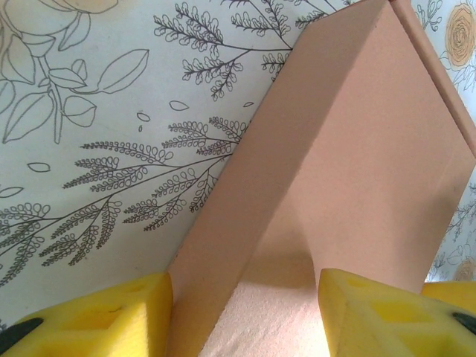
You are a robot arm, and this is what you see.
Hey, is the paper box @ (351, 165) within 100 mm of your fingertips right now? Write 1 for yes and 0 for no.
1
